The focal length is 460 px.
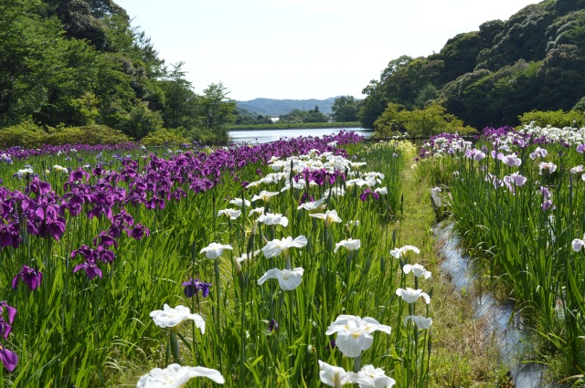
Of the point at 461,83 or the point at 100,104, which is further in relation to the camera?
the point at 461,83

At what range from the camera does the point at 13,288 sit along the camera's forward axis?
209 centimetres

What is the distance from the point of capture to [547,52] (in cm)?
4244

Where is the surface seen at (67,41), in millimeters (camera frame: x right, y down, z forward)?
(-14997, -10160, 30875)

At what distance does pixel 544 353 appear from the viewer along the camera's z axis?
108 inches

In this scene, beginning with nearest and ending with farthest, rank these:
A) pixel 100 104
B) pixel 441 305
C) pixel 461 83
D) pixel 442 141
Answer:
pixel 441 305
pixel 442 141
pixel 100 104
pixel 461 83

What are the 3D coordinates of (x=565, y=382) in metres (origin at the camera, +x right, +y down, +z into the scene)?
(1.44, 1.00, 2.45)

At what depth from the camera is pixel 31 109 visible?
26.5m

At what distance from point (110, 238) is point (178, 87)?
141 feet

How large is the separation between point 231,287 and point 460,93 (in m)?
44.0

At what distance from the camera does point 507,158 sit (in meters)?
4.32

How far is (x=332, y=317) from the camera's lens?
249cm

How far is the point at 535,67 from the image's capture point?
39.0 m

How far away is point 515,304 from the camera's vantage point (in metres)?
3.37

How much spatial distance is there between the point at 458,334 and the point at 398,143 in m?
14.7

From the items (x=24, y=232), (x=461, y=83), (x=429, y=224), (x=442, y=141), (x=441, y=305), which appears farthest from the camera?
(x=461, y=83)

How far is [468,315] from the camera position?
368 cm

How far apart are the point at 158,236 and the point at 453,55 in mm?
54924

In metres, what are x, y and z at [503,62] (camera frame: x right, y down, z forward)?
(22.16, -13.84, 48.78)

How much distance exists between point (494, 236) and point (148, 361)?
2860 mm

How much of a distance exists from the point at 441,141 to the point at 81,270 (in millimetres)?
9284

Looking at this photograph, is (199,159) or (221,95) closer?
(199,159)

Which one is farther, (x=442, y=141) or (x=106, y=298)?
(x=442, y=141)
